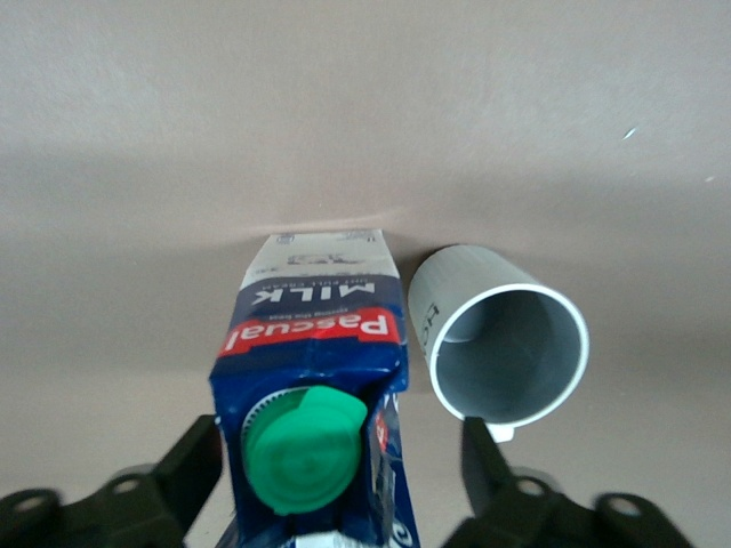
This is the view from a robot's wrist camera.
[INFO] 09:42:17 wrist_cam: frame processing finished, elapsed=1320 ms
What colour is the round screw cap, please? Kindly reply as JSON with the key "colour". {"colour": "green"}
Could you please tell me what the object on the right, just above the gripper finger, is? It is a white mug.
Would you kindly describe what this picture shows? A carton of Pascual milk and a white mug sit side by side on a plain pale surface, with two black gripper fingers at the bottom edge.
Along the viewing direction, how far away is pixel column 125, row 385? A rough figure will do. 319 mm
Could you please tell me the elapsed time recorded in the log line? The elapsed time recorded is 1320 ms.
